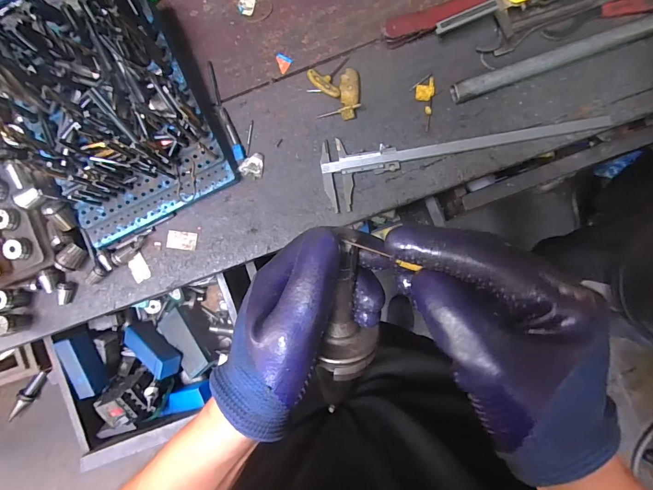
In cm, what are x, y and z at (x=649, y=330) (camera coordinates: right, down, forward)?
(45.4, 12.0, 50.1)

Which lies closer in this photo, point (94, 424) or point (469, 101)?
point (469, 101)

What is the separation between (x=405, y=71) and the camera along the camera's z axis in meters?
0.52

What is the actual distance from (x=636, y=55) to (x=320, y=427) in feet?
2.07

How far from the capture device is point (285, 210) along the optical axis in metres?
0.52

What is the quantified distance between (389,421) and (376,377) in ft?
0.18

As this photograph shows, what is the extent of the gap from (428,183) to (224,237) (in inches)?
12.03

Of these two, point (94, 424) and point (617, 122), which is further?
point (94, 424)

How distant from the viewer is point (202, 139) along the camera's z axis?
1.631ft

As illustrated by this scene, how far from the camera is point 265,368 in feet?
0.63

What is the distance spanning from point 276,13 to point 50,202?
42.1 centimetres

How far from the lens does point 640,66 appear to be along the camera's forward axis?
488 mm

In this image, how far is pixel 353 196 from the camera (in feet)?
1.68

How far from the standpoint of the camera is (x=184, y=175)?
506 millimetres

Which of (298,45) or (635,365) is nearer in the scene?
(298,45)

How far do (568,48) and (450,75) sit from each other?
5.88 inches

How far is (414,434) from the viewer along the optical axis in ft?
0.88

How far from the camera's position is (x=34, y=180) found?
1.631 ft

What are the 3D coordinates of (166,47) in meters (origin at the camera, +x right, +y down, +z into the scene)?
(-0.220, -0.272, 0.490)

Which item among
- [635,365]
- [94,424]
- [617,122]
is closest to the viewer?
[617,122]

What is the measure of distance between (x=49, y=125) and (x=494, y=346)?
1.972 ft

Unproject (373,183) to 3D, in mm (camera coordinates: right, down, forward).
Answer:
(67, -89, 511)

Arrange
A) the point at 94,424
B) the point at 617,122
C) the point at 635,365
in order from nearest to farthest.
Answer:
the point at 617,122
the point at 94,424
the point at 635,365
